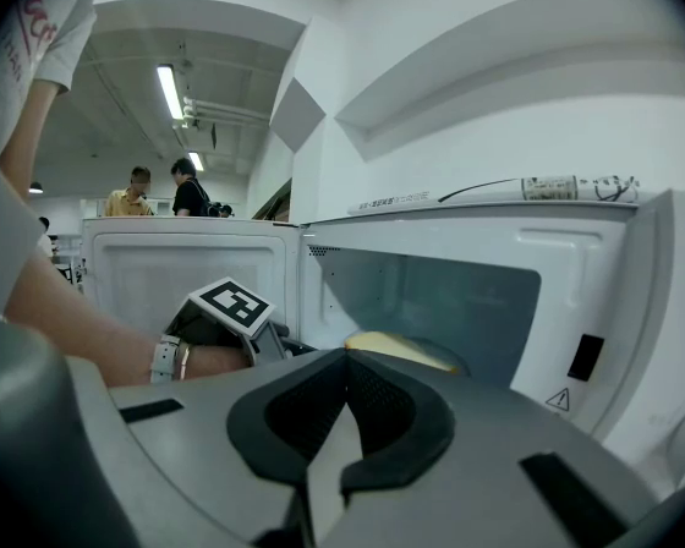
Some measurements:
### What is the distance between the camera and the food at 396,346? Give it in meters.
0.259 m

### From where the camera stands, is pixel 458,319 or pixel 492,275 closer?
Pixel 492,275

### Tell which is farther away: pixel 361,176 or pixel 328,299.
Pixel 361,176

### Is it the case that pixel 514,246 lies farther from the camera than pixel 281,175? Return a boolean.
False

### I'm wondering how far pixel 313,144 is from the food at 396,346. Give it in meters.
0.807 m

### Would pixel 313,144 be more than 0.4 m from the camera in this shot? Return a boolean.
True

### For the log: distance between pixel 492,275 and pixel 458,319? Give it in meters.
0.115 m

